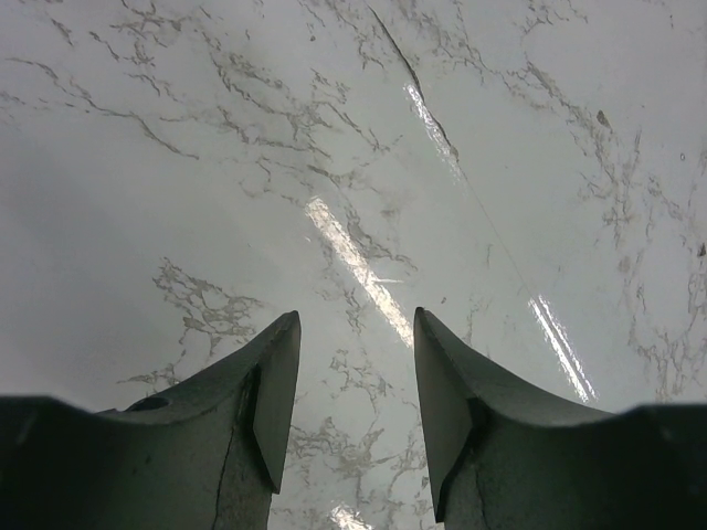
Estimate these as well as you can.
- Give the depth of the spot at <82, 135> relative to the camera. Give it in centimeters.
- I'd say 16.6 centimeters.
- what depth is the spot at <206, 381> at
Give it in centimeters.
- Estimated at 8.8 centimeters.
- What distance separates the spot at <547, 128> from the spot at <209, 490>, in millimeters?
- About 270 millimeters, straight-line.
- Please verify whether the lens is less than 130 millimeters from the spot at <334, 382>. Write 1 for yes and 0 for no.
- 0
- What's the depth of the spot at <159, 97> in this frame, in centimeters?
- Depth: 17.5 centimeters.
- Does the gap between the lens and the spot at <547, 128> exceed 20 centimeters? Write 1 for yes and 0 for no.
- 1
